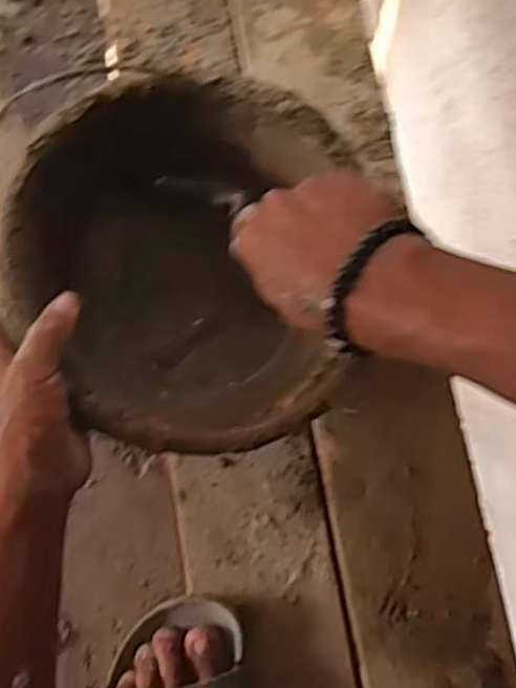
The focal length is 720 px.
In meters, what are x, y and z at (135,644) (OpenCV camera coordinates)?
(-0.095, 0.220, 0.560)

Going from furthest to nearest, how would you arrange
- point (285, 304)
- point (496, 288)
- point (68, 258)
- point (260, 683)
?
point (260, 683)
point (68, 258)
point (285, 304)
point (496, 288)

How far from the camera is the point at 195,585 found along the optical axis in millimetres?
589

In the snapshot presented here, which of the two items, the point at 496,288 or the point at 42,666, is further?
the point at 42,666

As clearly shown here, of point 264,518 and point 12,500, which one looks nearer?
point 12,500

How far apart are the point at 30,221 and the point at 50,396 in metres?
0.156

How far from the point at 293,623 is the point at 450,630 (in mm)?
116

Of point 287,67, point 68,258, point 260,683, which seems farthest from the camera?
point 287,67

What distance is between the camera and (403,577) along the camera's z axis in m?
0.599

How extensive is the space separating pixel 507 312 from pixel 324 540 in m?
0.356

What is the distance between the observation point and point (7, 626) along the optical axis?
38.9 centimetres

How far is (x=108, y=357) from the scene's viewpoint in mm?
531

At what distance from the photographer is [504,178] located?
3.637 feet

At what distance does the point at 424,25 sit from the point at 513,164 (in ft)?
1.064

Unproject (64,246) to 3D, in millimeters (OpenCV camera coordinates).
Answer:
(-143, -72, 512)

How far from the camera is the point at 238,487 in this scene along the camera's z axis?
0.601 metres

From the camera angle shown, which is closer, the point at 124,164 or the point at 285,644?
the point at 124,164

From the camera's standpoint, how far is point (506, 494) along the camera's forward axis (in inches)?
52.03

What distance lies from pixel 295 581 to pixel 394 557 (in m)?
0.079

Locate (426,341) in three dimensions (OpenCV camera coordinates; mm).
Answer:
(67, -3, 312)

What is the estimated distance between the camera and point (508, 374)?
11.59 inches

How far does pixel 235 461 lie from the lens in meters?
0.603

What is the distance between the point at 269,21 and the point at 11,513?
48.2cm
